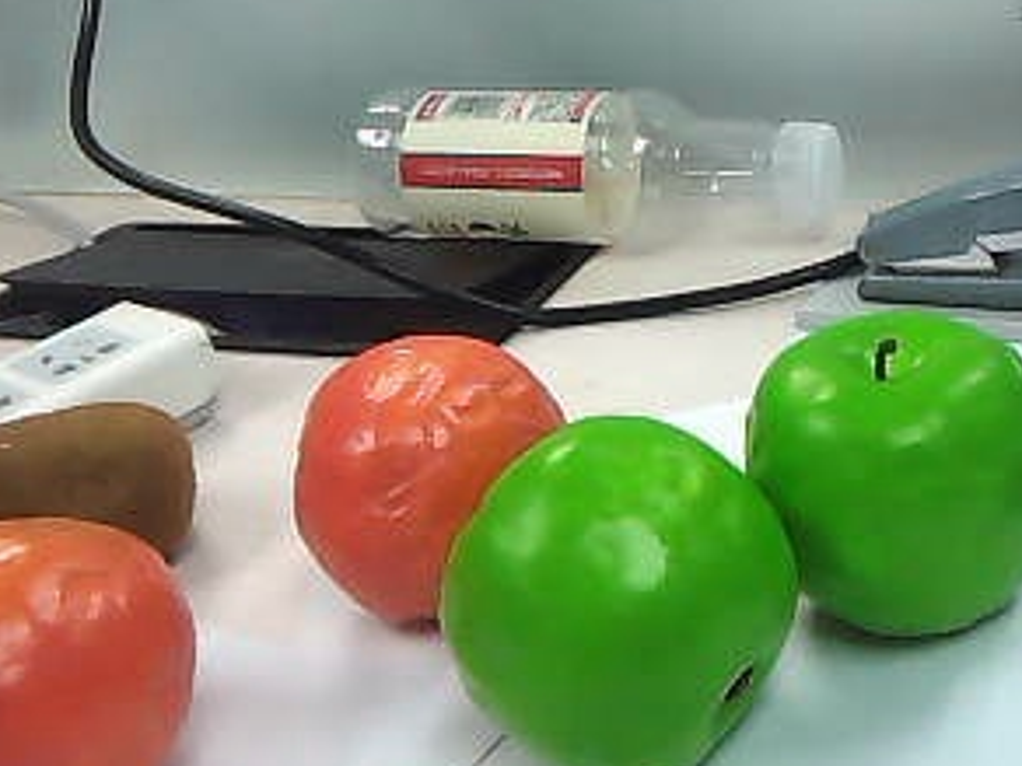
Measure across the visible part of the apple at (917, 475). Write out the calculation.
Actual size ≈ 8.0 cm
Edges: (845, 322), (984, 617)
Size in pixels = √((984 − 845)² + (617 − 322)²) = 326 px
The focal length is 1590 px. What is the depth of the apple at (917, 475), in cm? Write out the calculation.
Distance = focal length × actual size / size in pixels = 1590 × 8.0 / 326 = 39.0 cm
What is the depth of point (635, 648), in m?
0.336
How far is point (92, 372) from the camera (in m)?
0.544
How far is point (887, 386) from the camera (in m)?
0.383
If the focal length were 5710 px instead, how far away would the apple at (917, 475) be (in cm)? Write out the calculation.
Distance = focal length × actual size / size in pixels = 5710 × 8.0 / 326 = 140.1 cm
